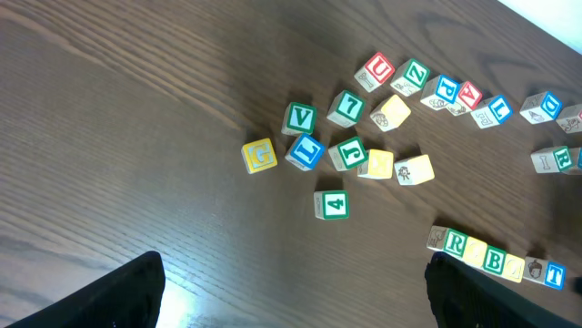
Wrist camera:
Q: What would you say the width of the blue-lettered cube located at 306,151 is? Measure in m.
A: 0.034
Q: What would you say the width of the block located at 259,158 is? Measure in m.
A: 0.032
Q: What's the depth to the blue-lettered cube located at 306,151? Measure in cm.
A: 32.1
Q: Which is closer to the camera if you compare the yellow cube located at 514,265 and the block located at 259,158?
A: block
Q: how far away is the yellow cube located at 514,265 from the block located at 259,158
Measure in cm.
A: 34.7
